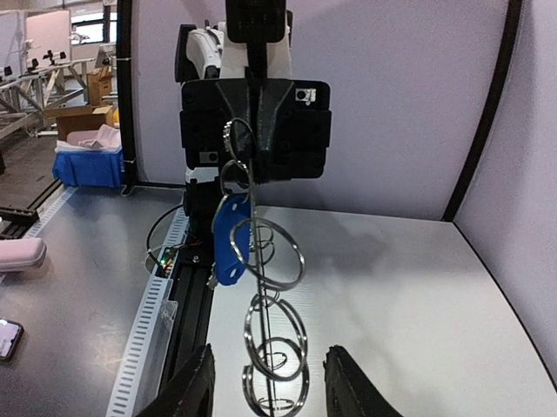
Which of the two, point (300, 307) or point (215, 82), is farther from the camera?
point (300, 307)

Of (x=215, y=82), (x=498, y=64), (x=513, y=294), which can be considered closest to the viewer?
(x=215, y=82)

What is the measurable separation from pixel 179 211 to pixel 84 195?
305 mm

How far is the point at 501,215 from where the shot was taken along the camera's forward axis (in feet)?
2.158

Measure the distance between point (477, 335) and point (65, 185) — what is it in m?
1.151

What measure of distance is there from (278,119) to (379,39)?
0.649 m

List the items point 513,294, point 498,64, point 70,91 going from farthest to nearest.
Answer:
point 70,91, point 498,64, point 513,294

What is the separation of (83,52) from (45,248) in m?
4.715

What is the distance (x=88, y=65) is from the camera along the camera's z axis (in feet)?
12.049

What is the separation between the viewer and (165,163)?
0.791m

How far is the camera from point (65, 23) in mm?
3169

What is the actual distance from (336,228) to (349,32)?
1.630ft

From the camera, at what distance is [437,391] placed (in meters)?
0.378

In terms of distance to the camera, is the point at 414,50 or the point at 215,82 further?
the point at 414,50

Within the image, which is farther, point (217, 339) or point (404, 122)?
point (404, 122)

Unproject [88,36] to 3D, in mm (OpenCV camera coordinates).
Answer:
(-2849, -2707, 3500)

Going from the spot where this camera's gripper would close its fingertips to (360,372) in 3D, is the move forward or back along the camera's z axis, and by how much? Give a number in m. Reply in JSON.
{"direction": "back", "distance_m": 0.020}

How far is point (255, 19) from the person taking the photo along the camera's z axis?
0.506 ft

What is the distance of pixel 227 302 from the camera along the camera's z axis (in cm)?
51.8

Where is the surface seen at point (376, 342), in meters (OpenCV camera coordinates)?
(0.187, 0.237, 0.468)

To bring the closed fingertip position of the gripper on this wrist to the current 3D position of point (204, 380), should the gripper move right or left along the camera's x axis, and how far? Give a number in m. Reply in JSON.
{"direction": "left", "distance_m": 0.022}

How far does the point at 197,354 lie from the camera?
3.34 inches

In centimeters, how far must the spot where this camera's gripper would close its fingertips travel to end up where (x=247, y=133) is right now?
9.5

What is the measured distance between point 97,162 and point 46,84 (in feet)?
13.299

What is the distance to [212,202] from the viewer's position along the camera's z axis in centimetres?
55.3

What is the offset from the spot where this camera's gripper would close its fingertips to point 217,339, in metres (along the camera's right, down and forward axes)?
(-0.088, 0.161, 0.356)

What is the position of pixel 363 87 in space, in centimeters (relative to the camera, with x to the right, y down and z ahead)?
(23.3, -30.7, 68.3)
